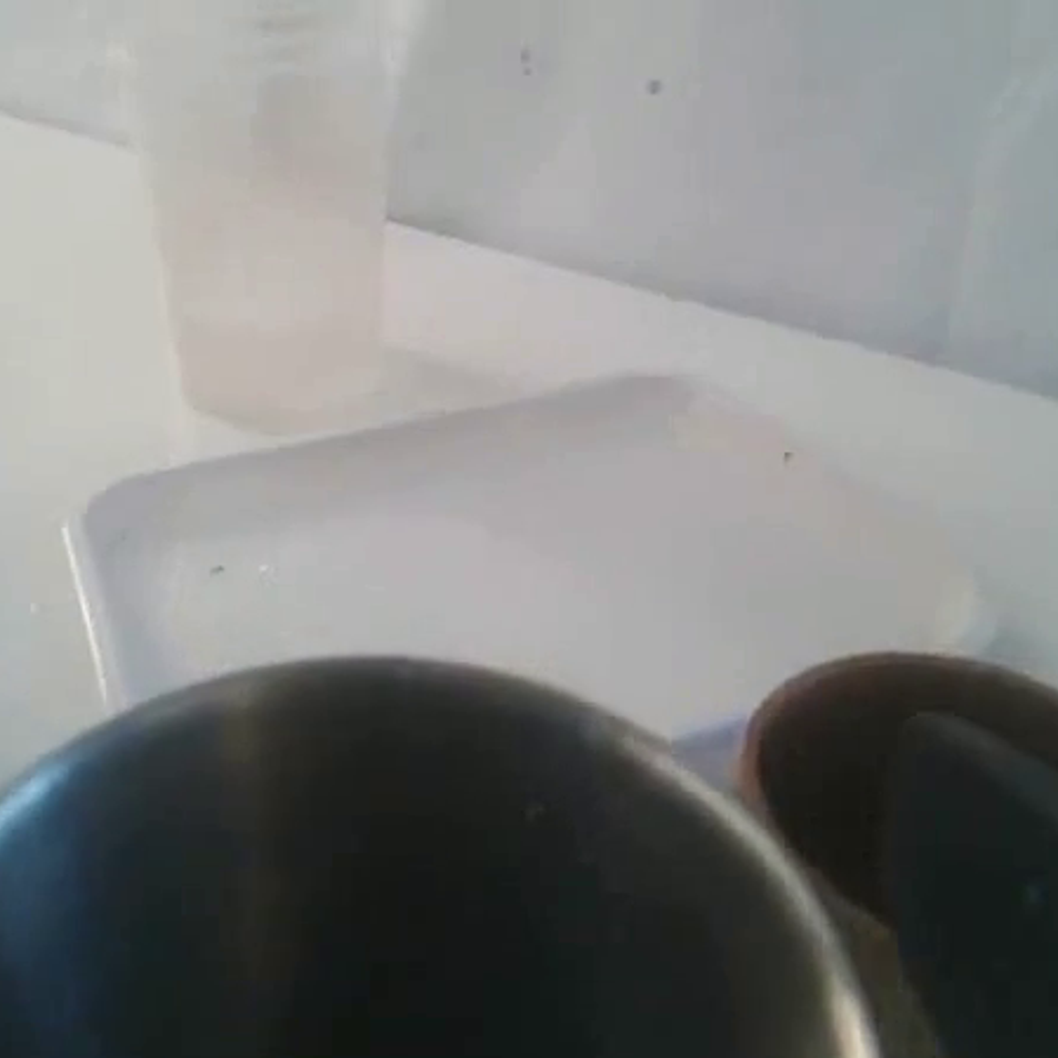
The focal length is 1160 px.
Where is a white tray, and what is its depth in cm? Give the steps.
Pixel: (552, 545)
Edges: (100, 668), (911, 504)
Apparent size = √((911 - 100)² + (668 - 504)²) = 827 px
Actual size ≈ 25.9 cm
Depth = focal length · actual size / apparent size = 1160 · 25.9 / 827 = 36.3 cm
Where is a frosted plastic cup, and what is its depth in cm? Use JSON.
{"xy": [272, 210], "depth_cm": 42.4}
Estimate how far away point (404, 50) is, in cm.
58.3
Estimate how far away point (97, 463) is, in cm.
42.8
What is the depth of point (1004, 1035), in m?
0.080
